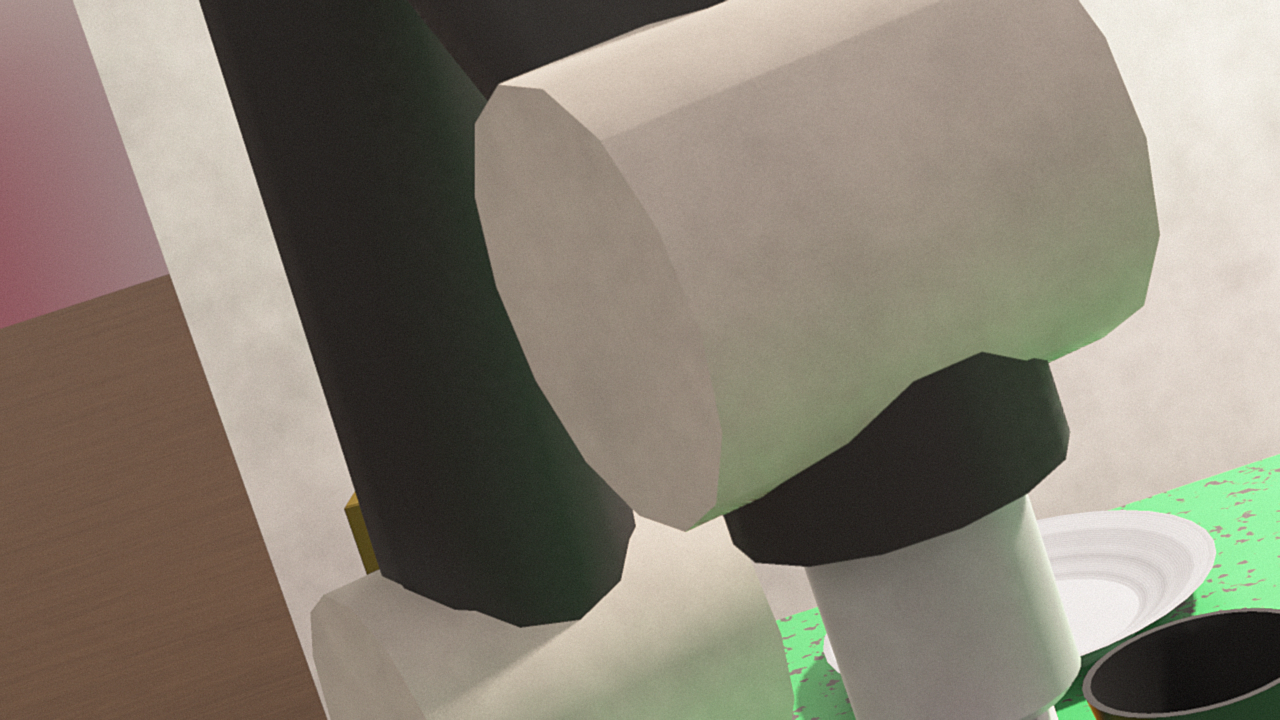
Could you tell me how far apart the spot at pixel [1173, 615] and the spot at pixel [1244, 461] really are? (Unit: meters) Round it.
0.5 metres

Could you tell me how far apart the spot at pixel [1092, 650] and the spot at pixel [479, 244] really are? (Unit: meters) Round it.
0.5 metres

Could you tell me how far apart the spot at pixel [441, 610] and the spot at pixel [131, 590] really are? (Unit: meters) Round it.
3.3 metres

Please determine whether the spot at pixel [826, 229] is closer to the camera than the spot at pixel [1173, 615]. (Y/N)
Y

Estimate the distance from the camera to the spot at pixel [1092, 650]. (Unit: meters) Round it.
1.5 metres

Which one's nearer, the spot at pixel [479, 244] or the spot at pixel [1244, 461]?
the spot at pixel [479, 244]

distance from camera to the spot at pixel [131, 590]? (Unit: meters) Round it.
4.3 metres

